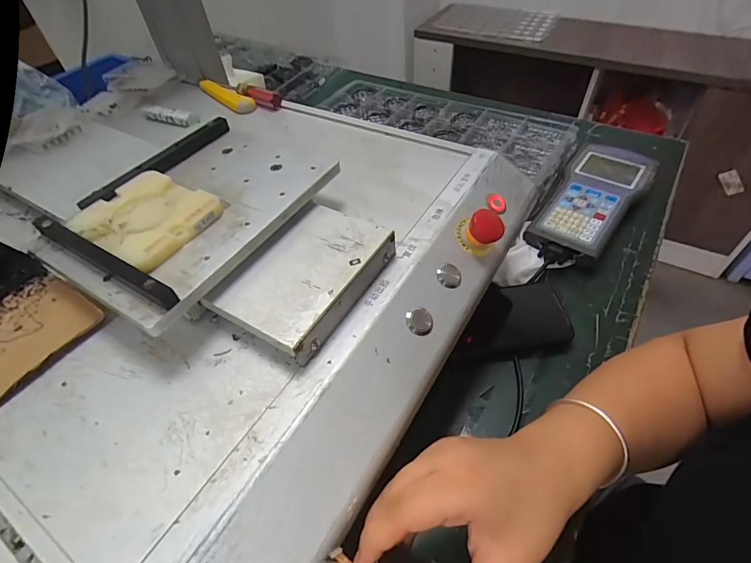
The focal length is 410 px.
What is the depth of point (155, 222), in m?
0.293
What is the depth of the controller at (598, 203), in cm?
53.6
